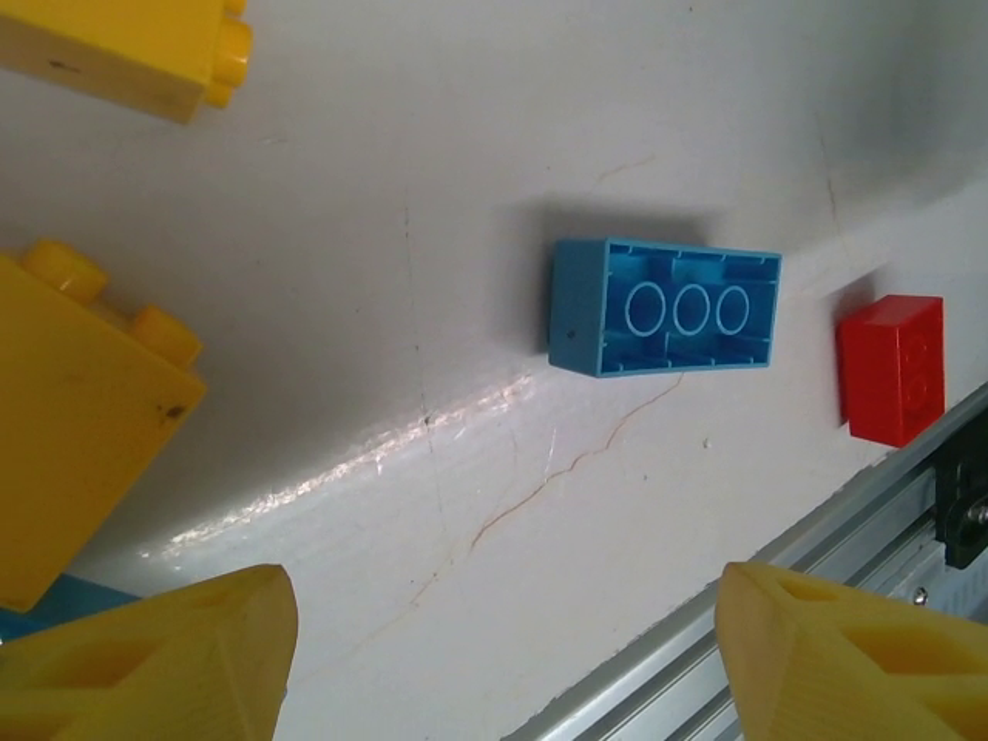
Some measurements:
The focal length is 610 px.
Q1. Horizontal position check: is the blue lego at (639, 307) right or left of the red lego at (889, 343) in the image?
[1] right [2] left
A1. 2

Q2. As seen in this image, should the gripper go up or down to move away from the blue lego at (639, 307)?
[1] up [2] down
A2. 2

